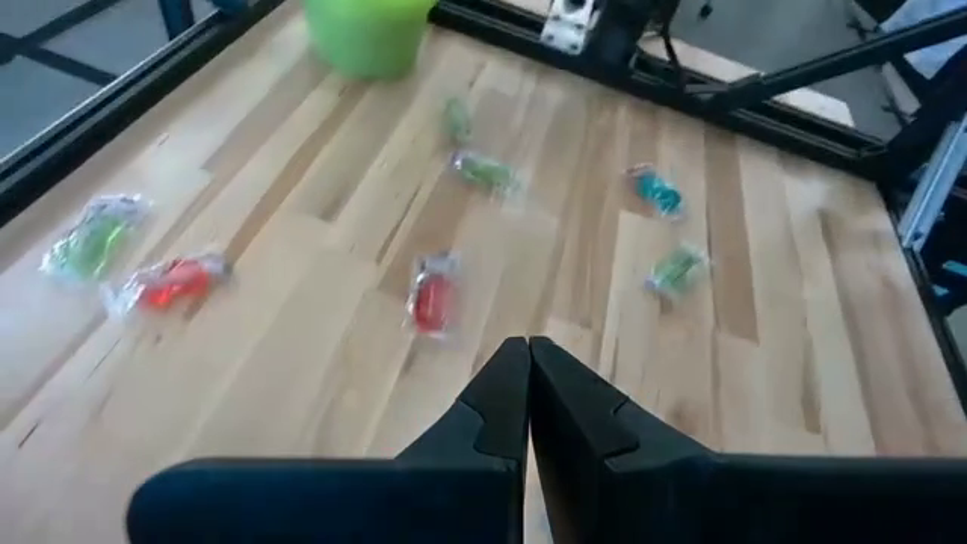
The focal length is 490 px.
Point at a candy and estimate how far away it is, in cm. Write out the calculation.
Location: (82, 254)
Edge pixels: (64, 276), (135, 195)
Size in the image = √((135 - 64)² + (276 - 195)²) = 108 px
Real size ≈ 7.3 cm
Distance = focal length × real size / size in the image = 490 × 7.3 / 108 = 33.1 cm
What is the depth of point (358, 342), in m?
0.324
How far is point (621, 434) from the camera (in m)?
0.064
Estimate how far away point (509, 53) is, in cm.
57.5
